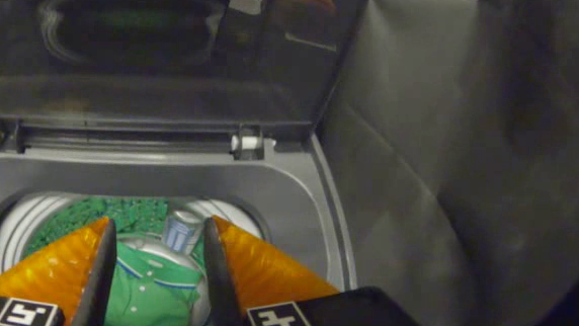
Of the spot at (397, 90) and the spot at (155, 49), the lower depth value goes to the spot at (155, 49).
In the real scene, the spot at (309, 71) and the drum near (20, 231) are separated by 31.0 centimetres, point to point.
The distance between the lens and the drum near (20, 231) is 22.6 centimetres.
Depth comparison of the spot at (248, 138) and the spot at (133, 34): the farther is the spot at (248, 138).
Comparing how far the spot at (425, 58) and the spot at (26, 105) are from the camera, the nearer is the spot at (26, 105).
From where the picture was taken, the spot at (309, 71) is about 25.1 centimetres away.
